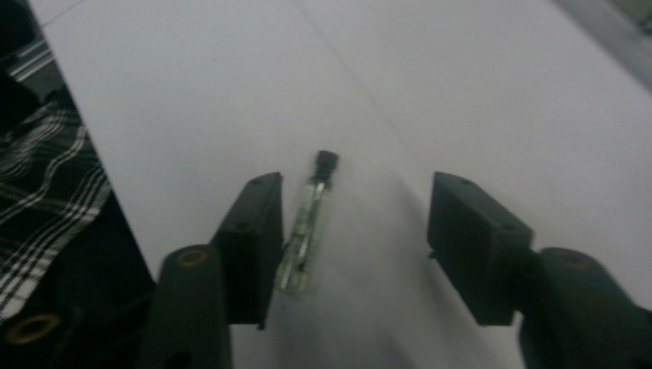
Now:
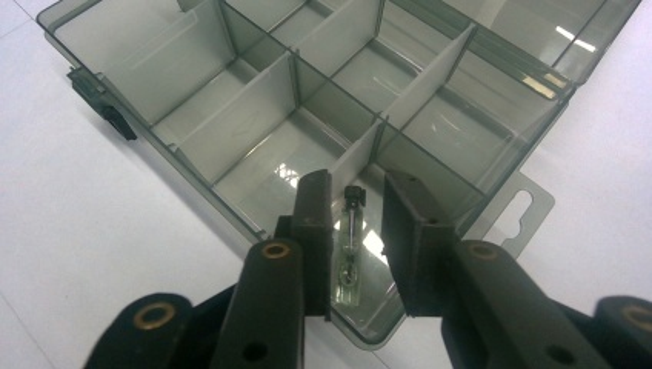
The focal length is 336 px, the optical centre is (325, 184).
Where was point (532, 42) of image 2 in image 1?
out of view
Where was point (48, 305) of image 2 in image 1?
[432, 136]
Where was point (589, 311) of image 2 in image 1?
out of view
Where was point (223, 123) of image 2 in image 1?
out of view
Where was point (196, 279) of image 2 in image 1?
[619, 142]
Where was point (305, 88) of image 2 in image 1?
out of view
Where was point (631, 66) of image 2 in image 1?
out of view
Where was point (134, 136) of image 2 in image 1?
out of view
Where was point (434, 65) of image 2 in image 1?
out of view
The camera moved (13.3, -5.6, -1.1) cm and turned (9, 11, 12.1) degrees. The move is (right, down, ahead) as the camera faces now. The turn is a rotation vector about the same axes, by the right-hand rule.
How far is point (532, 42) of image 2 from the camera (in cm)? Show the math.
Same point in image 1: out of view, so can't triangulate
Depth ≈ 19.4 cm
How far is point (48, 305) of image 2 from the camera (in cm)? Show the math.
Same point in image 1: (432, 136)
Lens distortion: small
With the camera's turn undone = (432, 136) rotated by (-9, -11, -12.1) degrees = (357, 176)
Parallax in x = 357 - 48 = 309 px
Pixels from centre = 357 - 325 = 32 px
Depth = (focal length * move right - pixels from centre * move ahead) / parallax = (336 * 13.3 - 32 * (-1.1)) / 309 = (4468.8 - (-35.2)) / 309 = 4504 / 309 = 14.6 cm
